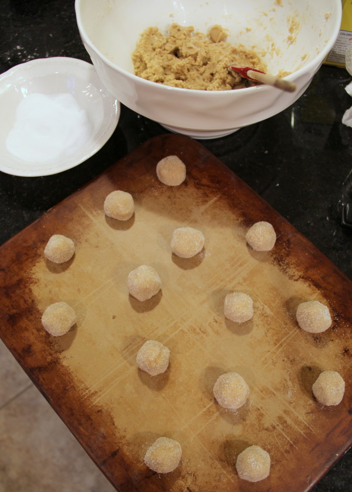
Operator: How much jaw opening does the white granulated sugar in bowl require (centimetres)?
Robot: about 10 cm
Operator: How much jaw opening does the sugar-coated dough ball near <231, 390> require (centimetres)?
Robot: about 3 cm
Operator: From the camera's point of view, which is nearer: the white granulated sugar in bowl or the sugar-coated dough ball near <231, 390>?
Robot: the sugar-coated dough ball
